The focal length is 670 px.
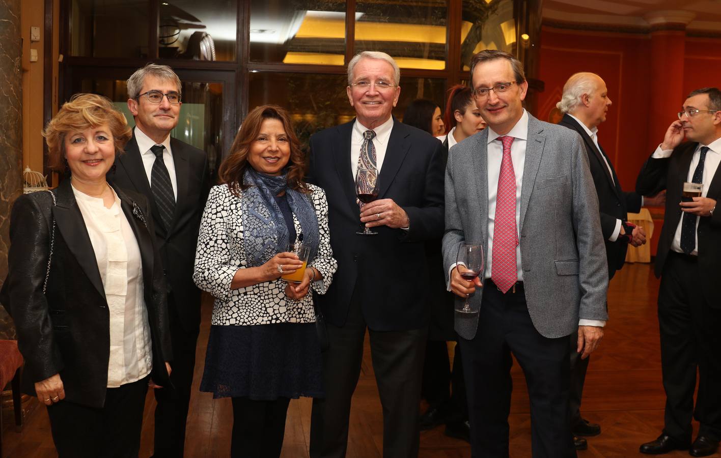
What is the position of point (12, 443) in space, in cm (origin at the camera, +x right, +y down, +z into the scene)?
(-181, 111, 348)

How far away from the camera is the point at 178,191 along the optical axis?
288 centimetres

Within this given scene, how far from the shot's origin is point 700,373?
3605 millimetres

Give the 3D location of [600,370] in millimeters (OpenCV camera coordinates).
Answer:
(1760, 1039, 4918)

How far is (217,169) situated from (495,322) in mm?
5395

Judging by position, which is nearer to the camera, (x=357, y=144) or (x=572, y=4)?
(x=357, y=144)

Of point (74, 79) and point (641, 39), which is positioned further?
point (641, 39)

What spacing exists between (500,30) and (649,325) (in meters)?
3.66

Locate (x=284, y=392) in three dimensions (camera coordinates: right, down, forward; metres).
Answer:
(-0.28, 0.61, 2.50)

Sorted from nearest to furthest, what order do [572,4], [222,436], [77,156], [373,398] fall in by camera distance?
[77,156] < [222,436] < [373,398] < [572,4]

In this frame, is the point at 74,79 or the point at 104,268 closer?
the point at 104,268

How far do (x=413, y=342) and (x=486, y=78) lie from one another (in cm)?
107

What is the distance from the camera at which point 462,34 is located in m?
7.55

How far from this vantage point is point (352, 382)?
273 centimetres

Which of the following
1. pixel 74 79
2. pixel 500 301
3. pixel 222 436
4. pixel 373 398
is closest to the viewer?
pixel 500 301

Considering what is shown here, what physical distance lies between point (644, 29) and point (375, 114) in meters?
11.1

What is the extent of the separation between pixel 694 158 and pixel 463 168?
170cm

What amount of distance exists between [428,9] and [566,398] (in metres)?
5.90

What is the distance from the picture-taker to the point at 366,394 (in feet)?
14.3

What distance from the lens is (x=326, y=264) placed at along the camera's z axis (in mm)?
2553

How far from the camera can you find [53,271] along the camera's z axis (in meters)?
2.05

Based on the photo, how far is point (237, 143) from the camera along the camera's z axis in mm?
2553

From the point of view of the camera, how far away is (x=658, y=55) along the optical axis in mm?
11672
